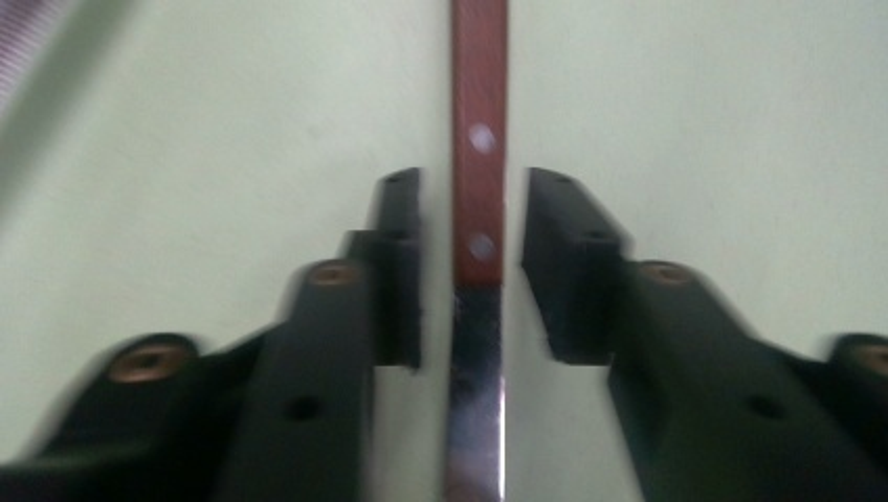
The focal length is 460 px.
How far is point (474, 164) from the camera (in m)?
0.11
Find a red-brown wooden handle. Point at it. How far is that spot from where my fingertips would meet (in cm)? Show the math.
Where the fingertips would meet: pixel (464, 231), depth ≈ 10.8 cm
Red-brown wooden handle: pixel (478, 157), depth ≈ 11.1 cm
Ahead = object depth − fingertip depth = 11.1 − 10.8 = 0.3 cm
Right of the fingertips ≈ 0.4 cm
Down from the fingertips ≈ -1.8 cm
Straight-line distance = √(ahead² + right² + down²) = √(0.3² + 0.4² + (-1.8)²) = 1.9 cm
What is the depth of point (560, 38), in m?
0.13
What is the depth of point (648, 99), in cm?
13.1
